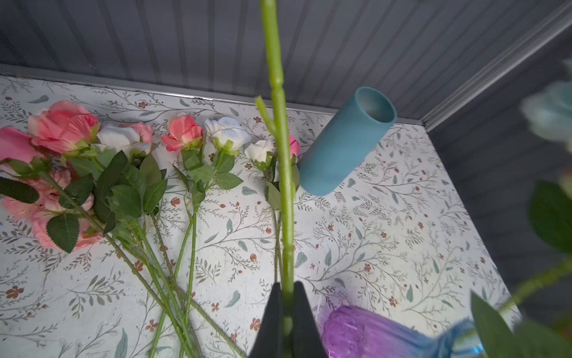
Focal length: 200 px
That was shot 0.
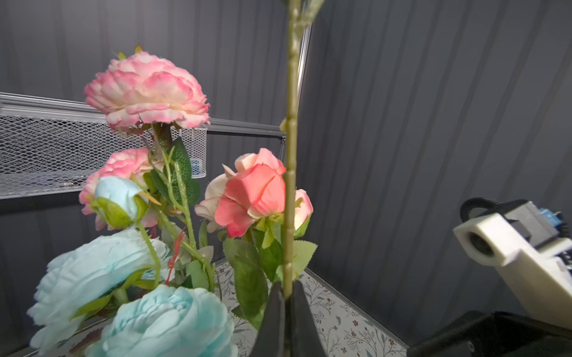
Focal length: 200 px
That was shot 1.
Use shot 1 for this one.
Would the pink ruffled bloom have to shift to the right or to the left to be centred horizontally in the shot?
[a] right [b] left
a
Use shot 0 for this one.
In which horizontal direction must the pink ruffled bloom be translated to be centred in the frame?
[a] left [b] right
b
